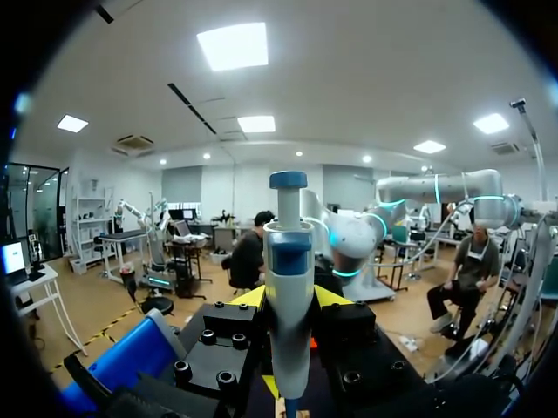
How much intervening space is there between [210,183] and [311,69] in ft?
15.137

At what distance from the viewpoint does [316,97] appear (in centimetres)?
204.5

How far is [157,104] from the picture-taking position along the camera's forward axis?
170.3cm

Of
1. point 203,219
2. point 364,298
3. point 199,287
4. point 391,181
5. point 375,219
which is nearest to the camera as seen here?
point 375,219

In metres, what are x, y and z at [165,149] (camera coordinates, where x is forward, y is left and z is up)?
(3.396, 2.851, 1.597)

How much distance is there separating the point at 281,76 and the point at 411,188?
1.887 m

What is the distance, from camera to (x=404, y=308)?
5.720 feet

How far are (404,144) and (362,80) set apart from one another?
96.91 inches

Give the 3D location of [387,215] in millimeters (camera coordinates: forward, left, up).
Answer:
(556, -331, 8)

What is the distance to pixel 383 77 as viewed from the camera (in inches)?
54.90

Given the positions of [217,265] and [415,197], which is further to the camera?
[217,265]

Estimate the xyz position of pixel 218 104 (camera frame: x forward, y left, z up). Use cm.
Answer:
(211.9, 97.9, 159.3)

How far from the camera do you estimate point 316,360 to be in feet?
1.308

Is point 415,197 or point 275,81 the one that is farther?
point 275,81

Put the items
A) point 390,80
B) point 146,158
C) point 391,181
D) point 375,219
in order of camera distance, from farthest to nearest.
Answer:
1. point 146,158
2. point 390,80
3. point 391,181
4. point 375,219

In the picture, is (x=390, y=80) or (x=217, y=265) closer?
(x=390, y=80)

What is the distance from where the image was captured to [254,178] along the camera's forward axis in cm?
523.6

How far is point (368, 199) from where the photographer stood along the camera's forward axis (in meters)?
5.545

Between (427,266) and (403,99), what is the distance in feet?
10.662

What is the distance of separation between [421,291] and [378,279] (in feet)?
2.672

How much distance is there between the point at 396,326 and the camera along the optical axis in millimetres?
1429

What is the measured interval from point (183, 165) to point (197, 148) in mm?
1777

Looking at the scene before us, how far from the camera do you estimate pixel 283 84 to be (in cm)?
178.2
